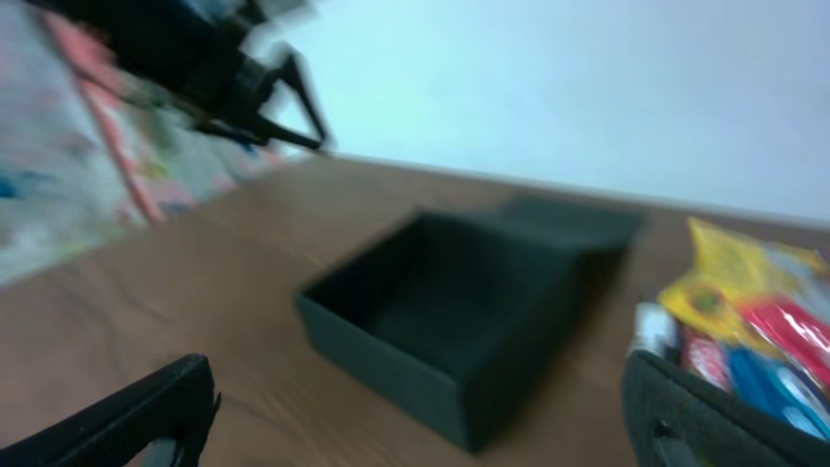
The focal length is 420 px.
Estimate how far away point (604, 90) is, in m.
0.595
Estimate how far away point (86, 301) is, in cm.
63.0
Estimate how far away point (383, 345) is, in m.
0.318
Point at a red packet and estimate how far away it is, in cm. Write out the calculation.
Pixel: (794, 330)
Edge pixels: (782, 350), (812, 315)
Apparent size = √((812 − 782)² + (350 − 315)²) = 46 px
Real size ≈ 3.4 cm
Depth = focal length × real size / apparent size = 420 × 3.4 / 46 = 31.0 cm
